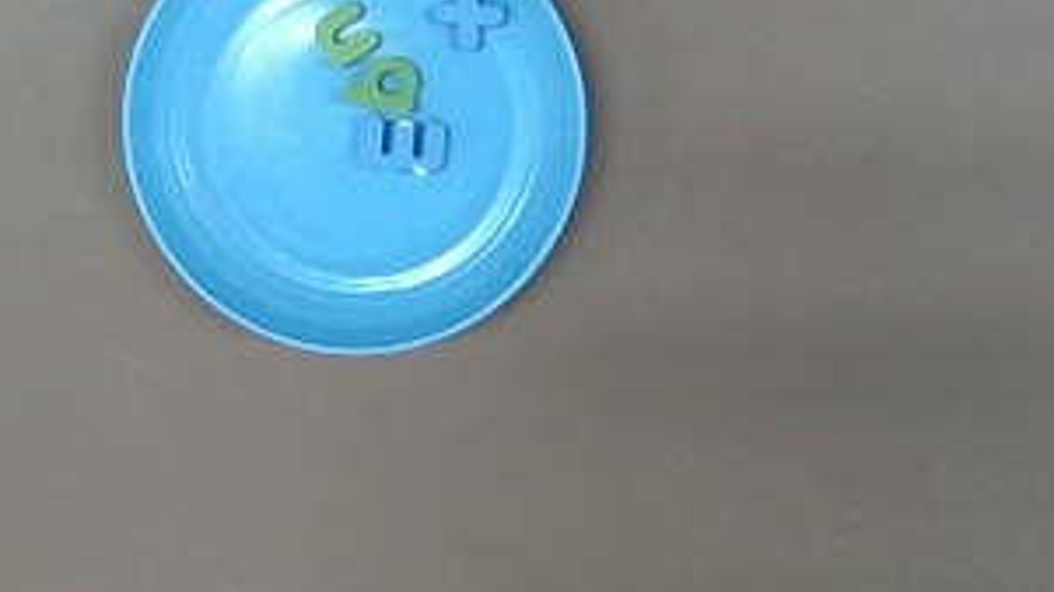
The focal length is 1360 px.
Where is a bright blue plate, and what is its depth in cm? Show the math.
Pixel: (351, 103)
Opposite edges: (124, 124), (586, 124)
Size in pixels = 586 - 124 = 462 px
True size: about 20.0 cm
Distance = focal length * true size / size in pixels = 1360 * 20.0 / 462 = 58.9 cm
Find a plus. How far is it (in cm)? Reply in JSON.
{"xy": [467, 15], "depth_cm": 59.4}
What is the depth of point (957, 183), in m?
0.609
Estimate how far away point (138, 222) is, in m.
0.619
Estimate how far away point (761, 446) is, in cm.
62.6
